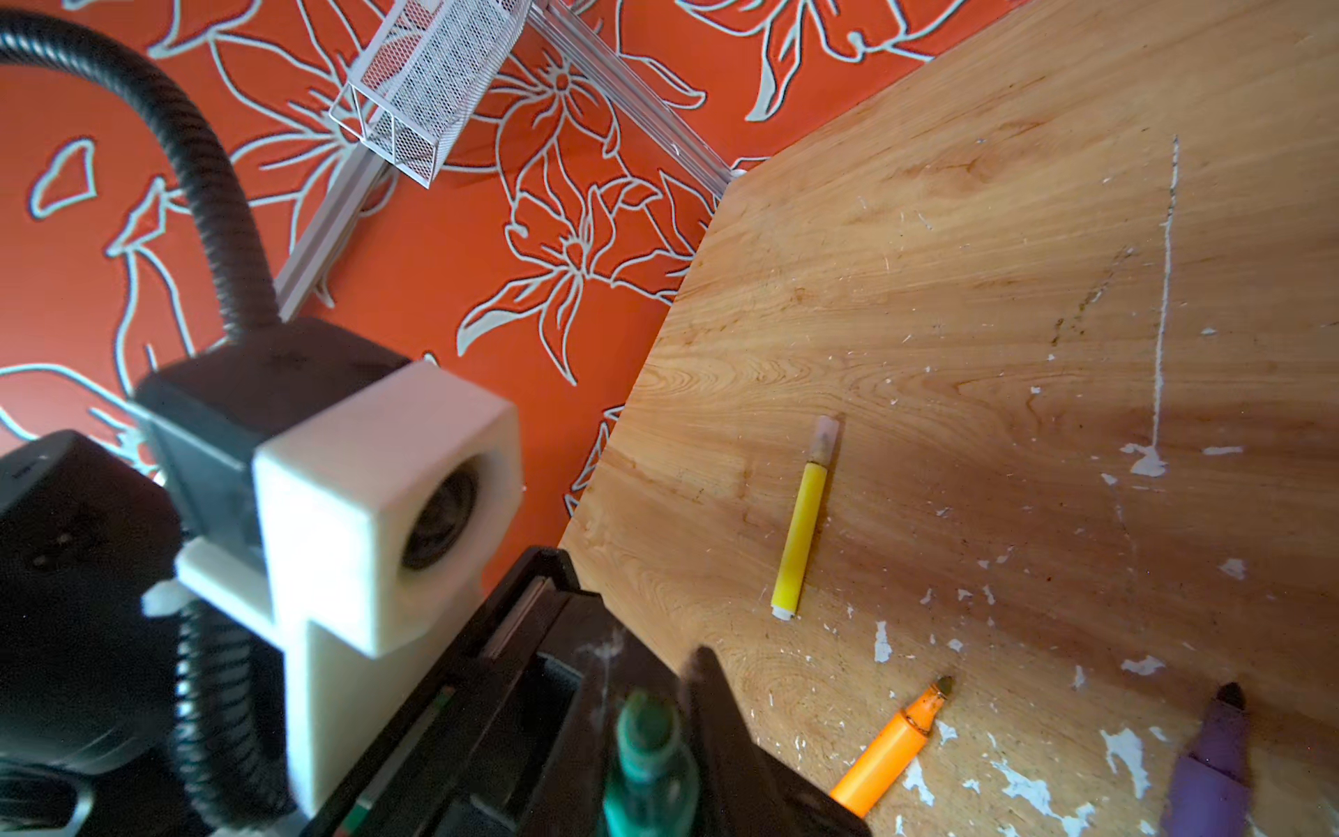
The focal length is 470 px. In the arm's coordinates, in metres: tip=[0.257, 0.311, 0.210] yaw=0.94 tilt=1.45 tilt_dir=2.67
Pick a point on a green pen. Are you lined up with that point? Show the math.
Green pen: pixel (649, 768)
Going straight down, the gripper lands at: (648, 672)
Error right in the picture: about 0.018 m
Error up in the picture: about -0.021 m
Picture right, in the arm's axes = (cos(yaw), sin(yaw)) = (cos(0.94), sin(0.94)) = (0.590, 0.808)
Picture up, in the arm's axes = (-sin(yaw), cos(yaw)) = (-0.808, 0.590)
Move = error right * picture right + error up * picture up = 0.018 * (0.590, 0.808) + (-0.021) * (-0.808, 0.590) = (0.028, 0.002) m
Goal = tip + move = (0.257, 0.311) + (0.028, 0.002) = (0.285, 0.313) m
Length of the move = sqrt(0.028^2 + 0.002^2) = 0.028 m
Lined up (within 0.02 m)? 0.028 >= 0.02, so no
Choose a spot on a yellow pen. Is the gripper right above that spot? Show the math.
Yellow pen: pixel (800, 536)
Going straight down, the gripper lands at: (648, 672)
Error right in the picture: about -0.066 m (measured parallel to the ground, though from here the point appears right of the landing spot)
Error up in the picture: about 0.153 m
Picture right, in the arm's axes = (cos(yaw), sin(yaw)) = (cos(0.94), sin(0.94)) = (0.590, 0.808)
Picture up, in the arm's axes = (-sin(yaw), cos(yaw)) = (-0.808, 0.590)
Move = error right * picture right + error up * picture up = -0.066 * (0.590, 0.808) + 0.153 * (-0.808, 0.590) = (-0.163, 0.037) m
Goal = tip + move = (0.257, 0.311) + (-0.163, 0.037) = (0.094, 0.348) m
Length of the move = sqrt((-0.163)^2 + 0.037^2) = 0.167 m
Lined up (within 0.02 m)? 0.167 >= 0.02, so no
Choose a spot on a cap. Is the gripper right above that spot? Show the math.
Cap: pixel (825, 438)
Going straight down, the gripper lands at: (648, 672)
Error right in the picture: about -0.025 m (measured parallel to the ground, though from here the point appears right of the landing spot)
Error up in the picture: about 0.209 m
Picture right, in the arm's axes = (cos(yaw), sin(yaw)) = (cos(0.94), sin(0.94)) = (0.590, 0.808)
Picture up, in the arm's axes = (-sin(yaw), cos(yaw)) = (-0.808, 0.590)
Move = error right * picture right + error up * picture up = -0.025 * (0.590, 0.808) + 0.209 * (-0.808, 0.590) = (-0.184, 0.103) m
Goal = tip + move = (0.257, 0.311) + (-0.184, 0.103) = (0.073, 0.414) m
Length of the move = sqrt((-0.184)^2 + 0.103^2) = 0.211 m
Lined up (within 0.02 m)? 0.211 >= 0.02, so no
